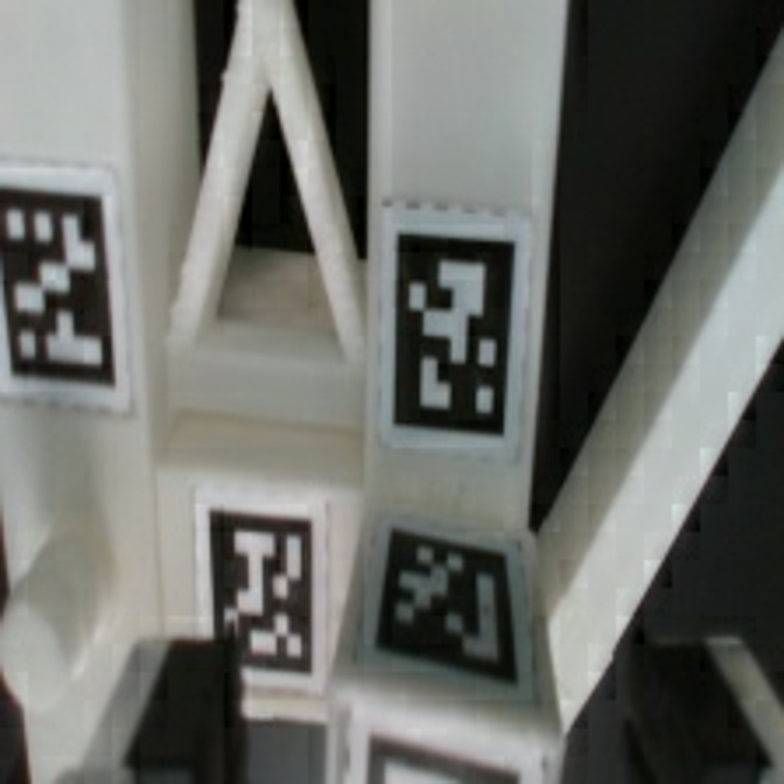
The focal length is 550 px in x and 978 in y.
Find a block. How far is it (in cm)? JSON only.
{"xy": [442, 673], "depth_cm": 7.7}
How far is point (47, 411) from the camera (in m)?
0.109
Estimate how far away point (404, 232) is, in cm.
9.7
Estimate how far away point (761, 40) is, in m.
0.169
